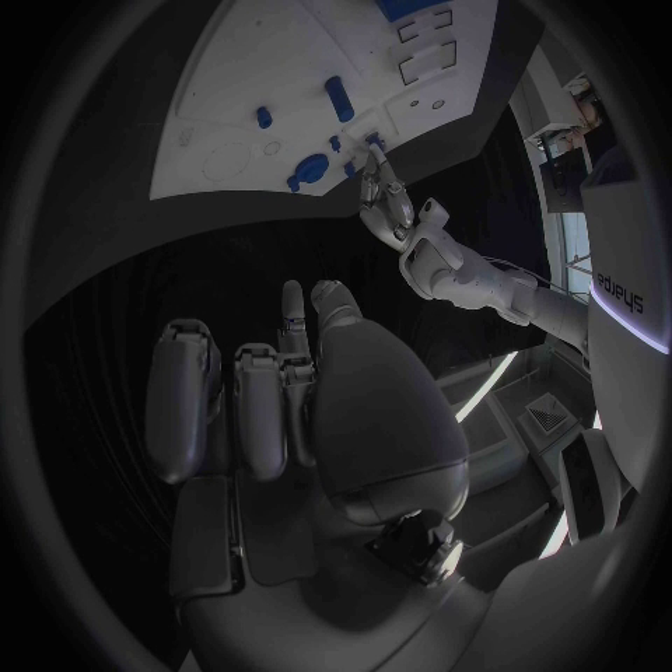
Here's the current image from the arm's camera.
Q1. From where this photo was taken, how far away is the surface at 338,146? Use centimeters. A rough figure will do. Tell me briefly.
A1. Its depth is about 23 centimeters.

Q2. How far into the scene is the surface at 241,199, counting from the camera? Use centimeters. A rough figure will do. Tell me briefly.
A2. About 28 centimeters from the camera.

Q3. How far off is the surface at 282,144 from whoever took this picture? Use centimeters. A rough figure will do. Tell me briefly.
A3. It's roughly 20 centimeters from the lens.

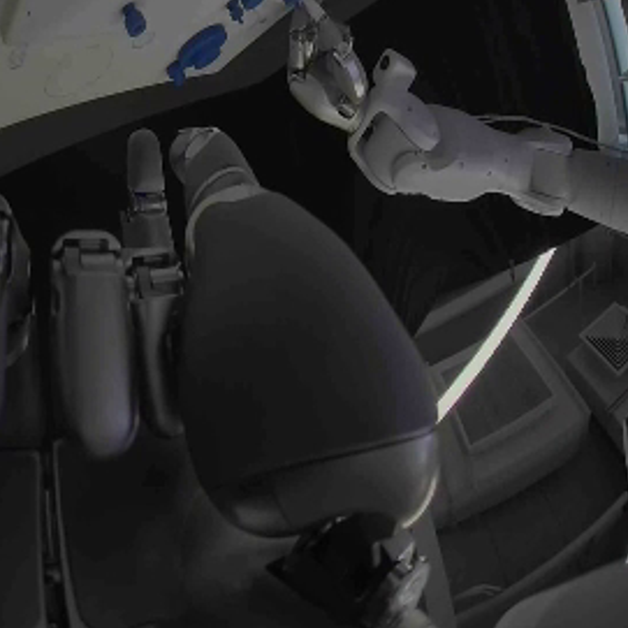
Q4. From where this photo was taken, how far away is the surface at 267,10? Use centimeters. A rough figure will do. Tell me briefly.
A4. Its depth is about 29 centimeters.

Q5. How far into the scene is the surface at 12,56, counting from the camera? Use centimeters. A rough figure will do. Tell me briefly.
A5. About 9 centimeters from the camera.

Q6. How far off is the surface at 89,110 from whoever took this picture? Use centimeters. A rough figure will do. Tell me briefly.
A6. It's roughly 24 centimeters from the lens.

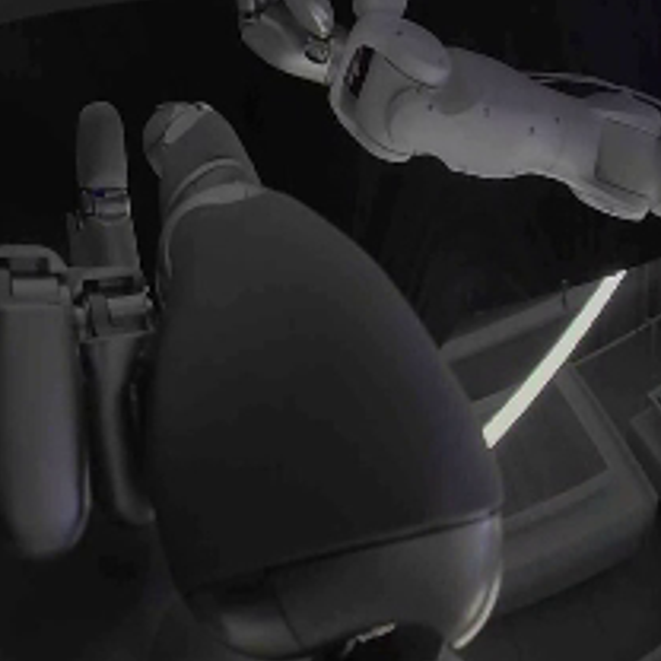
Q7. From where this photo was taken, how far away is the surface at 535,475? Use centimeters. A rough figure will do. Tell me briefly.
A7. Its depth is about 229 centimeters.

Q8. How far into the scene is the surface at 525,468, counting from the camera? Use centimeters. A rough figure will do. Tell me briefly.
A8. About 232 centimeters from the camera.

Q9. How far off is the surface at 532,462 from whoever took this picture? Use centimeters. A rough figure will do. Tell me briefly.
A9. It's roughly 232 centimeters from the lens.

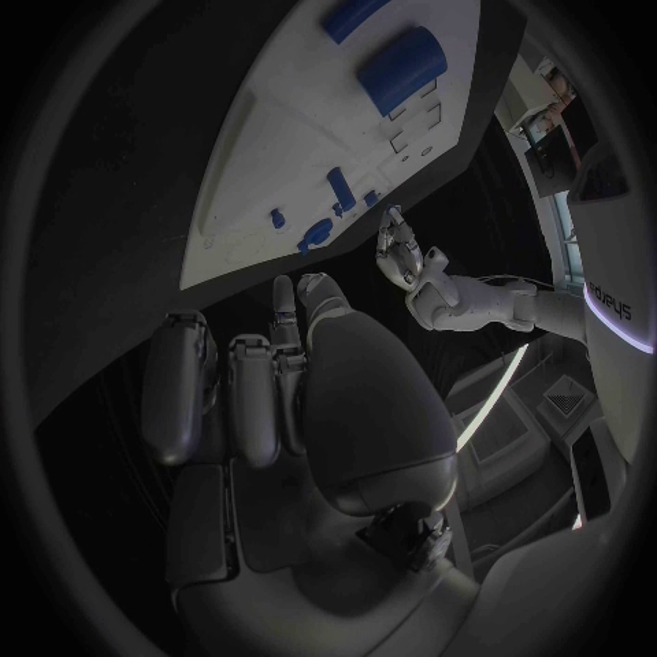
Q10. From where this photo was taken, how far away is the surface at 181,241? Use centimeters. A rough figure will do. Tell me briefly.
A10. Its depth is about 14 centimeters.

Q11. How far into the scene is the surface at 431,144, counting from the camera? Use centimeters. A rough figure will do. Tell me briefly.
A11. About 21 centimeters from the camera.

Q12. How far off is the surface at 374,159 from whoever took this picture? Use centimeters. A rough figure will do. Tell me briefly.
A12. It's roughly 20 centimeters from the lens.

